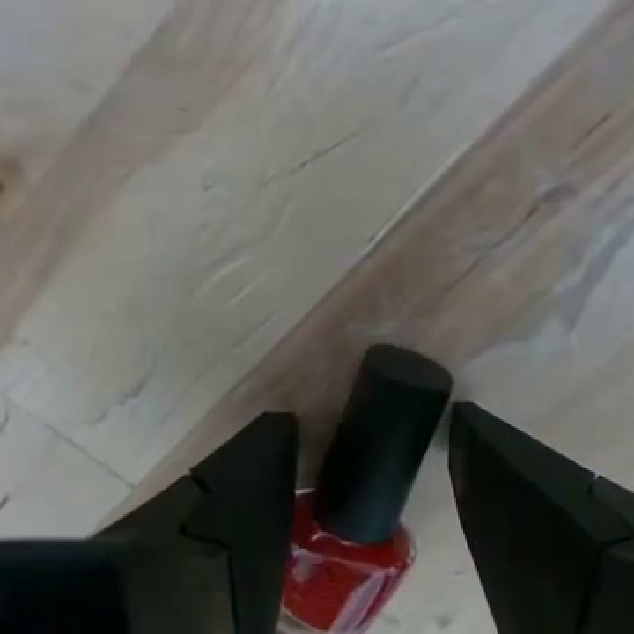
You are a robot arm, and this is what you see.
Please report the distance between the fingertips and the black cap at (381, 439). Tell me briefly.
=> Right now, the black cap at (381, 439) is 0.4 in from the gripper tips.
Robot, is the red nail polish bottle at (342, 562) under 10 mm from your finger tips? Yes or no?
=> No.
